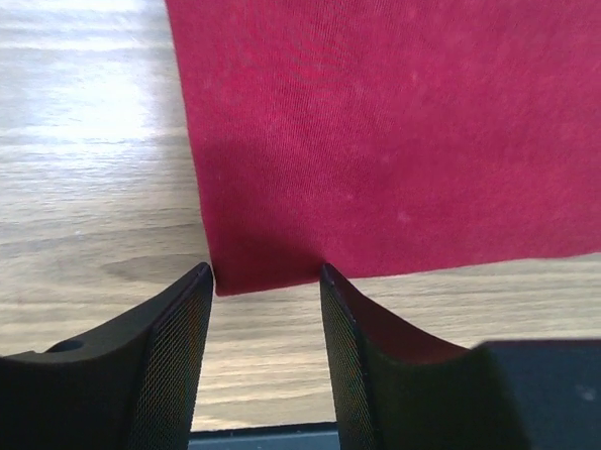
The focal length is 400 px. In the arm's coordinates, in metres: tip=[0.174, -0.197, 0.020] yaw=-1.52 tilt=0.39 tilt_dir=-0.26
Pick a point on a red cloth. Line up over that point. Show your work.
Red cloth: pixel (391, 125)
Spot straight below the gripper: (261, 258)
Offset right in the picture ≈ 0.047 m
Offset up in the picture ≈ 0.052 m
Picture right, in the arm's axes = (cos(yaw), sin(yaw)) = (cos(-1.52), sin(-1.52)) = (0.051, -0.999)
Picture up, in the arm's axes = (-sin(yaw), cos(yaw)) = (0.999, 0.051)
Move = offset right · picture right + offset up · picture up = 0.047 · (0.051, -0.999) + 0.052 · (0.999, 0.051) = (0.054, -0.044) m
Target = tip + move = (0.174, -0.197) + (0.054, -0.044) = (0.228, -0.241) m
Length of the move = √(0.054² + (-0.044)²) = 0.070 m
Lined up before moving (within 0.02 m)? 0.070 ≥ 0.02, so no
